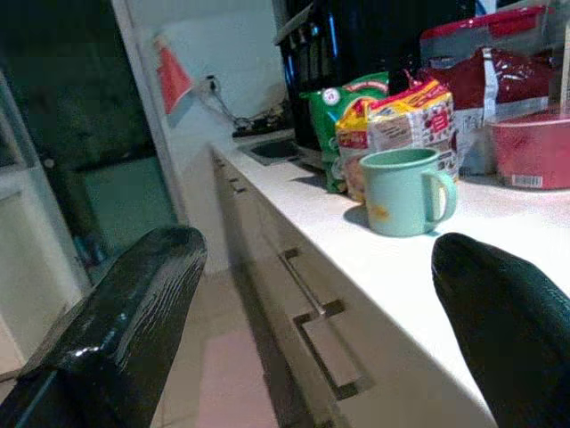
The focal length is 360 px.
The camera is separated from the point at (339, 55) by 579 millimeters.
The camera is separated from the point at (173, 305) by 78 millimeters.
The camera is separated from the point at (242, 211) by 1158 millimeters.
The camera is separated from the point at (545, 167) by 404 millimeters.
The camera is separated from the point at (418, 97) by 474 millimeters.
The camera is separated from the point at (295, 86) by 801 millimeters.
